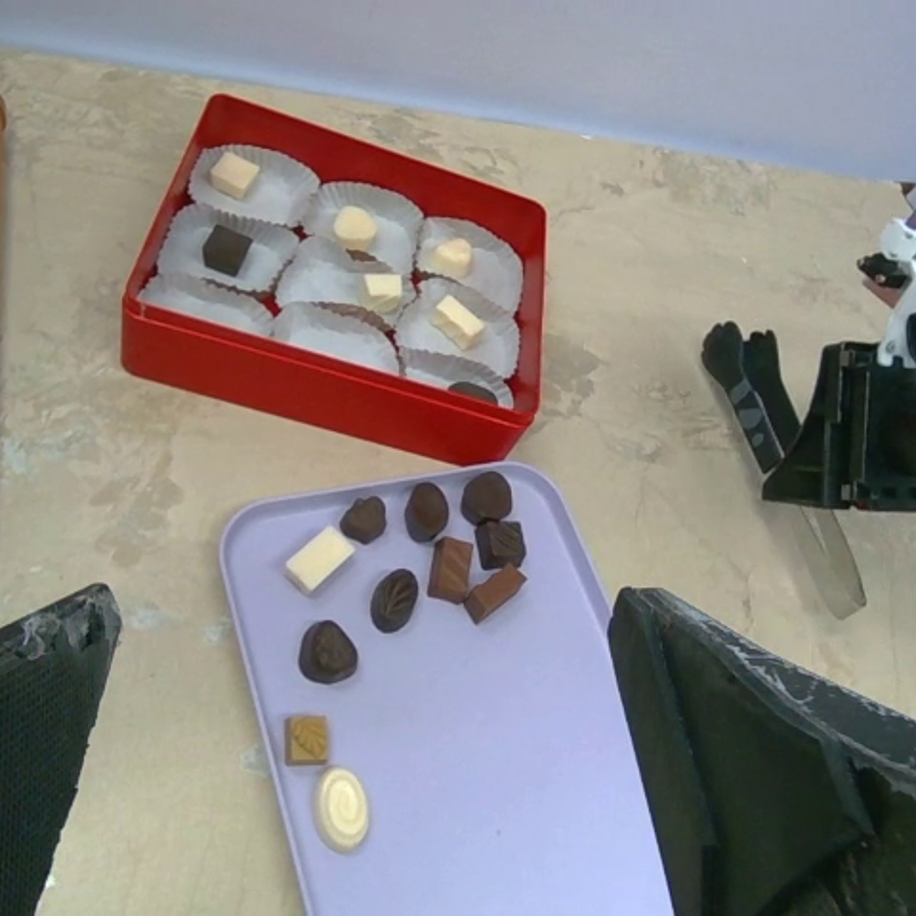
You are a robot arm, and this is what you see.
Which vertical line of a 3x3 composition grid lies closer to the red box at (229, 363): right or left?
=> Left
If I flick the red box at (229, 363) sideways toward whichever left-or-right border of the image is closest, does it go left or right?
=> Left
